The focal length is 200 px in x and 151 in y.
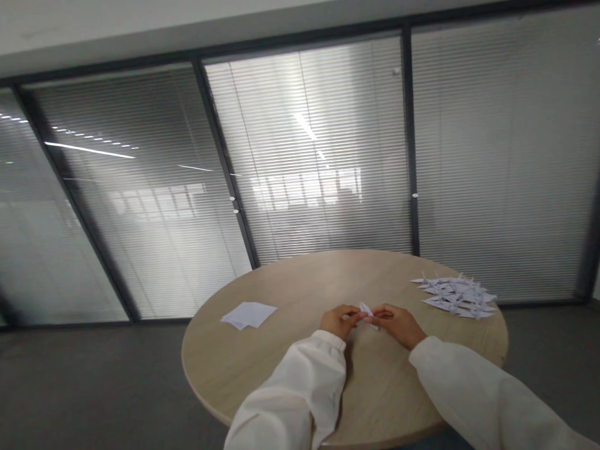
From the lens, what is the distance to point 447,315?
0.421 metres

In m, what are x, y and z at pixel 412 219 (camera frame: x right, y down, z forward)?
(0.710, -0.044, 1.169)

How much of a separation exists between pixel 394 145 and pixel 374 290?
41.58 inches

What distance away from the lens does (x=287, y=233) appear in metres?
1.761

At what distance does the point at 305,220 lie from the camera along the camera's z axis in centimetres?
179.0

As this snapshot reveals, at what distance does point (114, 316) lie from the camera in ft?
6.403

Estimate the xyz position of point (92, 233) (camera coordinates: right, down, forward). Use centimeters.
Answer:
(-160.8, 9.5, 185.0)

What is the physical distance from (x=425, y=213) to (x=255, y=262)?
1.227 m

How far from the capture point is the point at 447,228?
1.134 meters

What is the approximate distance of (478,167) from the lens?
1.025 m

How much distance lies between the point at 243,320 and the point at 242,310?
0.051 meters

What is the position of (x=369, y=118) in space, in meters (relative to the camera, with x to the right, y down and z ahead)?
(0.389, -0.788, 1.074)

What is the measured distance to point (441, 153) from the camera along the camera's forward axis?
3.457 ft

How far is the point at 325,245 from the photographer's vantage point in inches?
70.86

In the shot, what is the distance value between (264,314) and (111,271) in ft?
6.056

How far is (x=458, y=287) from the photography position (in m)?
0.514
